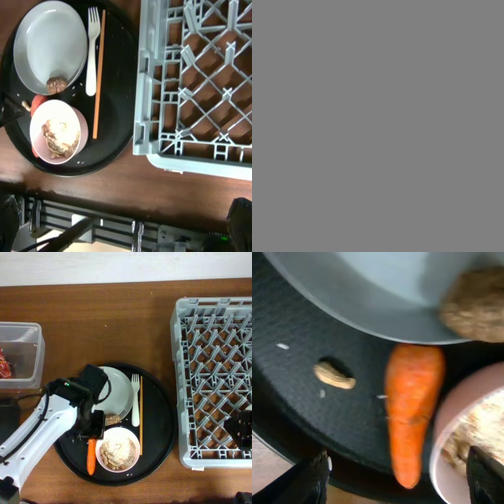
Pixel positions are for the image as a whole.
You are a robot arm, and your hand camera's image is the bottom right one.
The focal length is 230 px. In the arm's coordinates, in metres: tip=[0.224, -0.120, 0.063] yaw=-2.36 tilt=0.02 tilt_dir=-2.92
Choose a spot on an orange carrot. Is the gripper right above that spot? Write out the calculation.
Orange carrot: at (409, 417)
Where the gripper would land: (397, 400)
Gap right in the image ≈ 0.008 m
Gap up in the image ≈ -0.012 m
Image right, in the arm's axes = (cos(yaw), sin(yaw)) = (cos(-2.36), sin(-2.36)) = (-0.710, -0.704)
Image up, in the arm's axes = (-sin(yaw), cos(yaw)) = (0.704, -0.710)
Move = gap right · image right + gap up · image up = 0.008 · (-0.710, -0.704) + (-0.012) · (0.704, -0.710) = (-0.014, 0.003) m
New position = tip + move = (0.224, -0.120) + (-0.014, 0.003) = (0.210, -0.117) m
Distance to move = √((-0.014)² + 0.003²) = 0.014 m
Lined up (within 0.02 m)? 0.014 < 0.02, so yes
